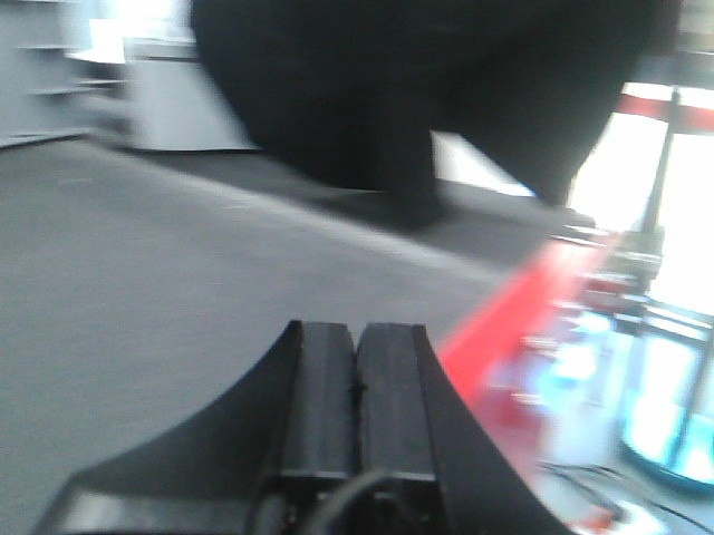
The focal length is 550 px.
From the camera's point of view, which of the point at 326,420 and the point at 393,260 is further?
the point at 393,260

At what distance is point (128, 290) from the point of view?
447 millimetres

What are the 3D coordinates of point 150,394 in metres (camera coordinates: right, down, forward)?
(-0.116, 0.091, 0.323)

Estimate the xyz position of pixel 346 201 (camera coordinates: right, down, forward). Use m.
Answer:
(0.000, -0.052, 0.727)

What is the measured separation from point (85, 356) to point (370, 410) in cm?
31.8

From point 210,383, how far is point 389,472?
28.3 centimetres

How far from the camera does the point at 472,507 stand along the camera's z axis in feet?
0.23

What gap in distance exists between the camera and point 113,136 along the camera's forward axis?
988 mm

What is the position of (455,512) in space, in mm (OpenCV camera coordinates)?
(13, 33, 67)

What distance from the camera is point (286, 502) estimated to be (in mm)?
74

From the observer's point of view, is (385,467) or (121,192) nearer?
(385,467)

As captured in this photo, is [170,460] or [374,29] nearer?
[170,460]

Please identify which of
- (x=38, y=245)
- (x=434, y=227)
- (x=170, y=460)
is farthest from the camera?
(x=434, y=227)

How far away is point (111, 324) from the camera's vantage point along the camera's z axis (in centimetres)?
39.2

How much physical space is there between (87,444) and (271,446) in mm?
251

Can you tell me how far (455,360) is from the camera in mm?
452

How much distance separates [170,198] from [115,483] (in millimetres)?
665

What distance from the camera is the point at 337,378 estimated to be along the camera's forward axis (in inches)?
3.92

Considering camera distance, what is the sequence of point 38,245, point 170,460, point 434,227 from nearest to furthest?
1. point 170,460
2. point 38,245
3. point 434,227

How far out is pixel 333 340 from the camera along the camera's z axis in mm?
112

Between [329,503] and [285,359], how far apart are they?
33mm

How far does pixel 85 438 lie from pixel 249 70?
0.42 meters

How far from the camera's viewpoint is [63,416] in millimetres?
298
